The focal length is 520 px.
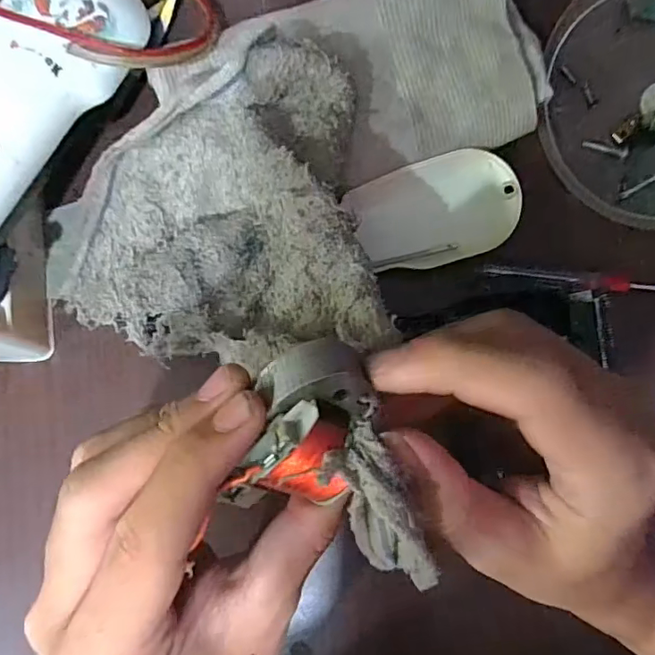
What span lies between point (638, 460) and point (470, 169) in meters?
0.191

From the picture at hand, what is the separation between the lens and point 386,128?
10.79 inches

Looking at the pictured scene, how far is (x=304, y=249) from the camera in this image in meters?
0.226

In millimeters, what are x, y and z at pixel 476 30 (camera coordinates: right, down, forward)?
(74, -142, 275)

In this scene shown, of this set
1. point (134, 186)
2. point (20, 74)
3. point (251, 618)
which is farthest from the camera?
point (134, 186)

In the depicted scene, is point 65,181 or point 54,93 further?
point 65,181

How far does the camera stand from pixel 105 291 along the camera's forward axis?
0.254 m

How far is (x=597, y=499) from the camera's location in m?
0.131

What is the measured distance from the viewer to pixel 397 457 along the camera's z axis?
0.131 meters

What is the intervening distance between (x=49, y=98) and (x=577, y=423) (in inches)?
9.29

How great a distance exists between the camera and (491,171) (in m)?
0.277

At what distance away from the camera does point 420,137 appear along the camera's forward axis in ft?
0.902

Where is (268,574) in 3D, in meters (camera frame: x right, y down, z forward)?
(-0.018, 0.076, 0.153)

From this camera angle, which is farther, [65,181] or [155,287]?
[65,181]

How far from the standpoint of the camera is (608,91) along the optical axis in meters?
0.293

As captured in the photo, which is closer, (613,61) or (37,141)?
(37,141)

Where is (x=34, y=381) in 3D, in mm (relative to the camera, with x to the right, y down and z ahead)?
(-149, 29, 273)

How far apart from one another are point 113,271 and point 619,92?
278 millimetres

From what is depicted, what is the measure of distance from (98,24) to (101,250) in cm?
9.4

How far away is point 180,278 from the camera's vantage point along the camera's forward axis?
9.44 inches

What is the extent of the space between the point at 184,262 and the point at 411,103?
0.447 ft

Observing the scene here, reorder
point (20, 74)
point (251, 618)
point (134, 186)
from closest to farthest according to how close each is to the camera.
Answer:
point (251, 618) < point (20, 74) < point (134, 186)

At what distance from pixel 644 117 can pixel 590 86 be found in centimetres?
3.3
